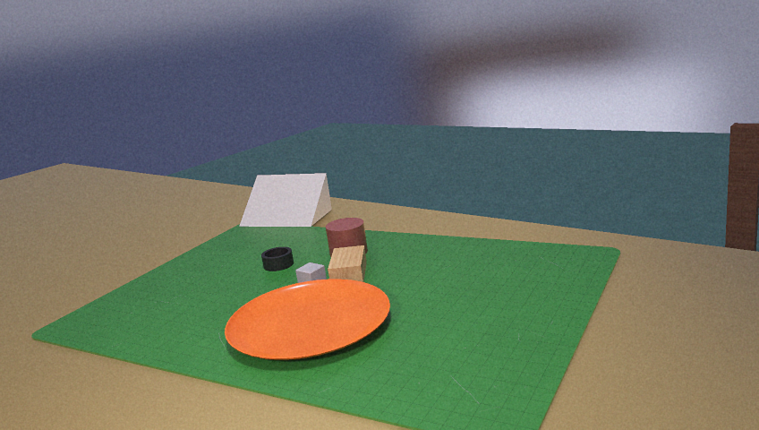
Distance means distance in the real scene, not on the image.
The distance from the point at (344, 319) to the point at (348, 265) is 9.4 cm.
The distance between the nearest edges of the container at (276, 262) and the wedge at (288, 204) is 12.1 cm.
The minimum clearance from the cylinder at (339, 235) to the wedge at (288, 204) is 11.3 cm.
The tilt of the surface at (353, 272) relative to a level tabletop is 90°.
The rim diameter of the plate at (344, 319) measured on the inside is 16.2 cm.
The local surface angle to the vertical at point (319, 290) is 67°.
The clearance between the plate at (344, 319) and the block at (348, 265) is 0.8 cm.
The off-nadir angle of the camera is 72°.
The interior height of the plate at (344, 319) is 1.0 cm.
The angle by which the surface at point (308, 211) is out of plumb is 52°.
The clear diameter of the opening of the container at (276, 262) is 3.0 cm.
